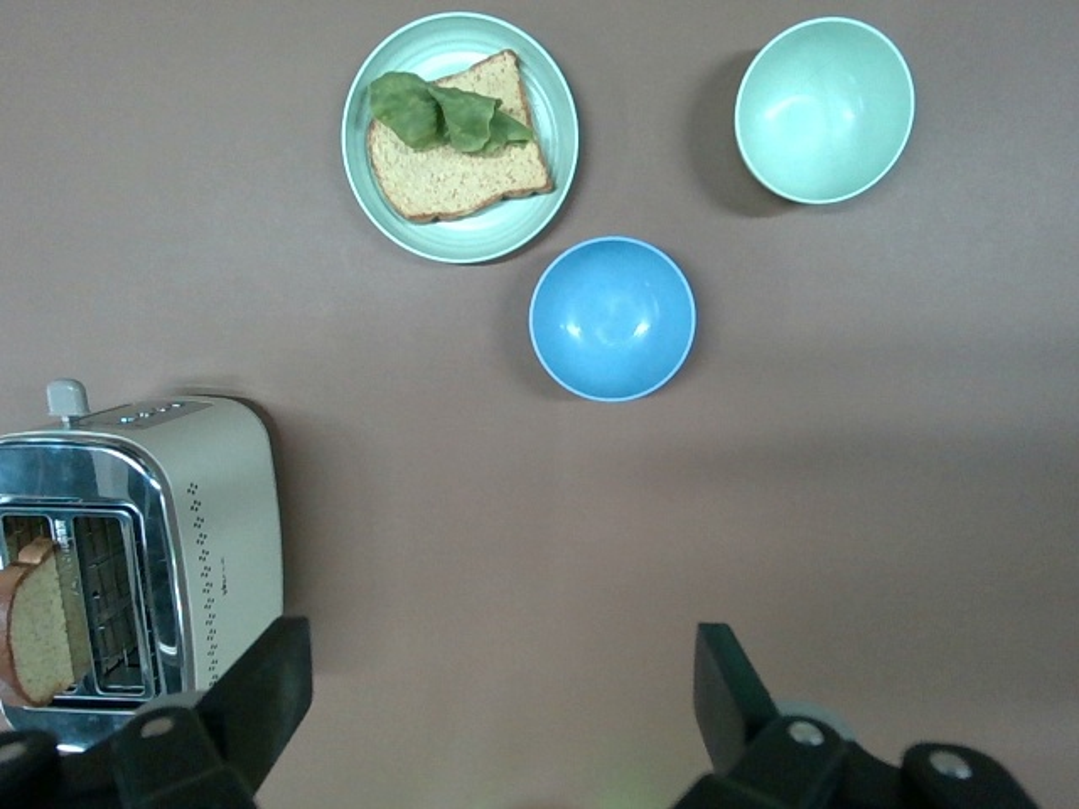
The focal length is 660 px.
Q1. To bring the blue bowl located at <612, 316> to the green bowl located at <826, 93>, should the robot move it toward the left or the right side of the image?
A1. Right.

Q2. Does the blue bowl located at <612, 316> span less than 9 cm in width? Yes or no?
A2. No.

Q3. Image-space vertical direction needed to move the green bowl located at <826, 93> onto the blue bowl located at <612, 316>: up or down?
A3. Down.

